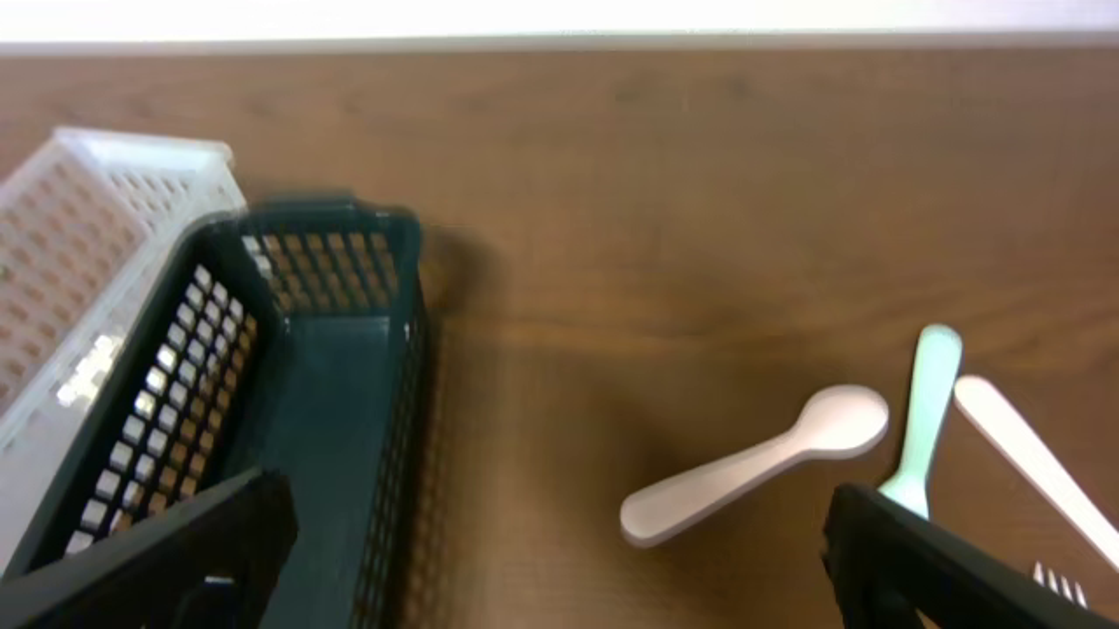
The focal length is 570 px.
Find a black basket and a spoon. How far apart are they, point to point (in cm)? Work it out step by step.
Black basket: at (266, 378), depth ≈ 33.7 cm
Spoon: at (836, 430), depth ≈ 30.0 cm
Gap across the image ≈ 32.2 cm
Depth gap = 33.7 − 30.0 = 3.7 cm
Straight-line distance = √(gap across the image² + depth gap²) = √(32.2² + 3.7²) = 32.4 cm
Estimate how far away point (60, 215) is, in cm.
33.7
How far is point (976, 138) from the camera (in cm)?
42.9
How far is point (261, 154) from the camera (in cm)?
46.7
